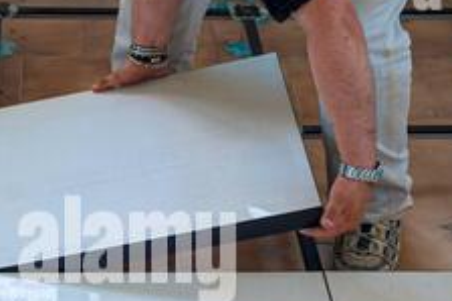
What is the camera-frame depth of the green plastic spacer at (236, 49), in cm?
270.1
